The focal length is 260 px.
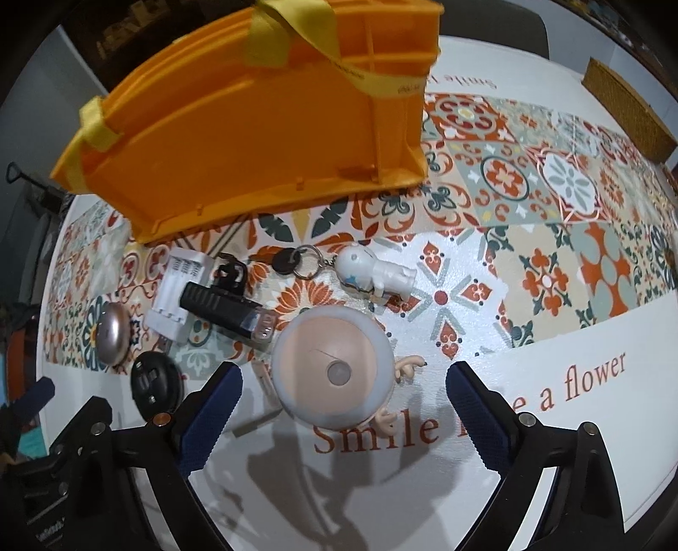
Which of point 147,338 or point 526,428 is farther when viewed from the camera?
point 147,338

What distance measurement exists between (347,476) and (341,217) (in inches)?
7.36

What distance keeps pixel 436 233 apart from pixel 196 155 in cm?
18.2

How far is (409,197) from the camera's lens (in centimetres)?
19.4

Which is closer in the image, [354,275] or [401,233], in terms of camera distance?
[354,275]

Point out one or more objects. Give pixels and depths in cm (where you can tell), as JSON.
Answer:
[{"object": "patterned tile runner", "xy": [551, 212], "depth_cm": 17.3}, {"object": "wicker box", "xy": [627, 110]}, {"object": "pink-white round lamp", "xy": [333, 367], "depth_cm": 13.1}, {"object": "white figurine", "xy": [375, 275], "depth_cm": 15.4}]

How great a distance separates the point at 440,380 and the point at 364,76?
0.568 feet

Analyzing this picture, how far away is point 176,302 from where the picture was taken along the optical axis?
19.0cm

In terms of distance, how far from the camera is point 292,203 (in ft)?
0.65

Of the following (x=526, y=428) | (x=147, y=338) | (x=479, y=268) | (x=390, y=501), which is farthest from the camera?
(x=147, y=338)

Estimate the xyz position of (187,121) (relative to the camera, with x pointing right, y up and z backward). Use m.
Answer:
(-0.089, 0.098, -0.106)

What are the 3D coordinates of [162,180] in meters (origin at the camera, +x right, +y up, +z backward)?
(-0.142, 0.088, -0.155)

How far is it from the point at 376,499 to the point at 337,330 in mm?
120

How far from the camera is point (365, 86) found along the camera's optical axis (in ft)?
0.31

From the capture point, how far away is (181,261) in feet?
0.65

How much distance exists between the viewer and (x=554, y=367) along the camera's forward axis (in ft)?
0.46

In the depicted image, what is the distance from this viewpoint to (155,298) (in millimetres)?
202

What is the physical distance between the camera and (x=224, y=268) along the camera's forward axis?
185 millimetres
